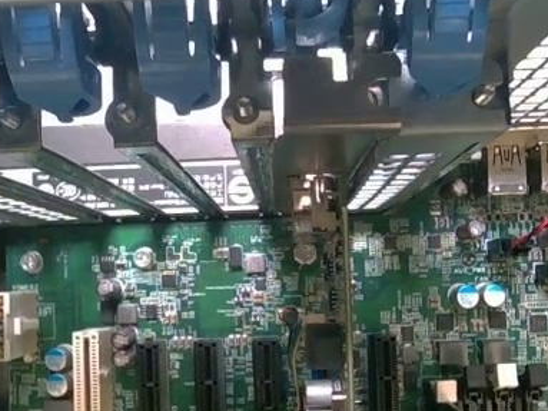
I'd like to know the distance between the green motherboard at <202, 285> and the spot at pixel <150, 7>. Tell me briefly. Looks like 133 millimetres.
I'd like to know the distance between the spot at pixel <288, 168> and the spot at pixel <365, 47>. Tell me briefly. Looks like 37 millimetres.
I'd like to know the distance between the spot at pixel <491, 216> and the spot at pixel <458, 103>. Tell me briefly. Looks like 118 millimetres.
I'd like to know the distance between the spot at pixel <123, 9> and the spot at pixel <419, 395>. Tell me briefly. Looks like 163 millimetres.
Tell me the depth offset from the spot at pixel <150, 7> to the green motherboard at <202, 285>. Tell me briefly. It's 119 millimetres deeper.
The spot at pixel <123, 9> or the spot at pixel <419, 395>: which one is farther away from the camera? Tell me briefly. That's the spot at pixel <419, 395>.
